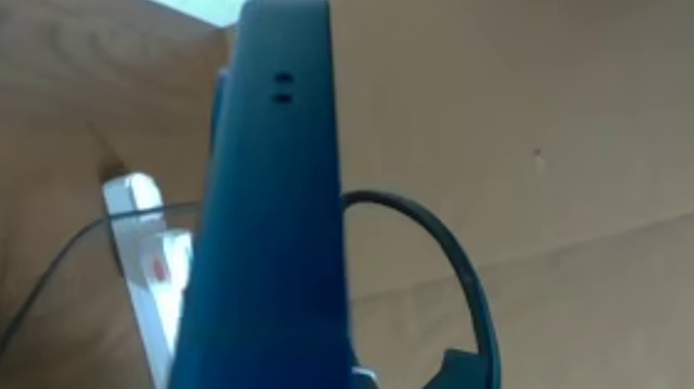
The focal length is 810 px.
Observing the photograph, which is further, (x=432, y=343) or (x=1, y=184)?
(x=432, y=343)

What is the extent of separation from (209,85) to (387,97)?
23.2cm

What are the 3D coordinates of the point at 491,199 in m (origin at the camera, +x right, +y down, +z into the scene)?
(0.179, 0.004, 1.026)

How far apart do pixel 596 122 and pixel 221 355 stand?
0.978 meters

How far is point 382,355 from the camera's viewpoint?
1.053 metres

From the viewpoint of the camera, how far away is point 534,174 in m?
1.012

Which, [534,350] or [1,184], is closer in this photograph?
[1,184]

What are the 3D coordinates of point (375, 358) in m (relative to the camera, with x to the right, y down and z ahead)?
(0.034, 0.207, 1.054)

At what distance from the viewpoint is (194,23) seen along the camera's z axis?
1044 mm

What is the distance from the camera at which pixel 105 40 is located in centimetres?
77.6

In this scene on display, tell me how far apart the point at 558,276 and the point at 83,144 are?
1.984 ft

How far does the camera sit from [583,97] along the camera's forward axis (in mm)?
994

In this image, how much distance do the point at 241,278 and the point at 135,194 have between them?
0.643 meters

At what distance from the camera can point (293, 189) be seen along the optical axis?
87 millimetres

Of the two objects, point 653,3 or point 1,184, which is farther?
point 653,3

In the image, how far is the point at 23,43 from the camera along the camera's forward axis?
62.9 cm

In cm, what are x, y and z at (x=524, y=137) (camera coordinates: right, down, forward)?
(21.7, -7.2, 101.3)

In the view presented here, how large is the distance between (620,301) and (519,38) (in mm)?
340

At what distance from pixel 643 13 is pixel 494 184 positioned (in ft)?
0.886

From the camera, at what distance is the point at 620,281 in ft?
3.274

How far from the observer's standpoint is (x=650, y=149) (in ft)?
3.217
